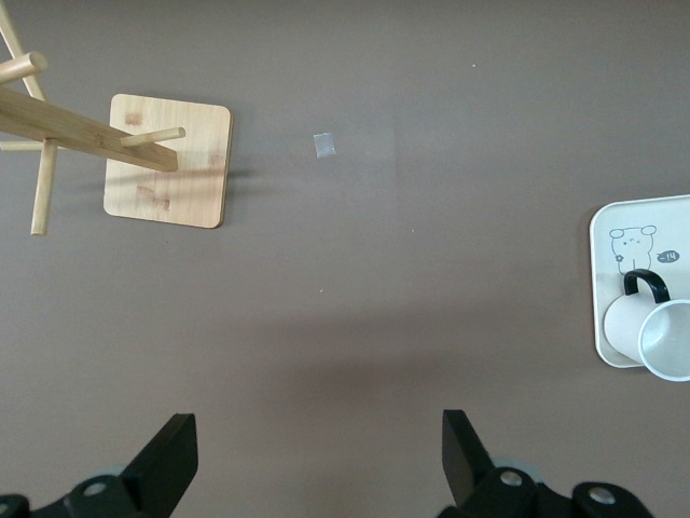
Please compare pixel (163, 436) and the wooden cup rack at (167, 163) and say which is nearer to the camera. pixel (163, 436)
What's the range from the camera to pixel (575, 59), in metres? 0.53 m
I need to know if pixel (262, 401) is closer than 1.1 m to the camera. yep
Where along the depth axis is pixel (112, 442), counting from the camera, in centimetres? 59 cm
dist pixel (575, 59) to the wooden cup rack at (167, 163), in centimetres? 54 cm
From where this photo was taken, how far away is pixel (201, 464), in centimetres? 59 cm
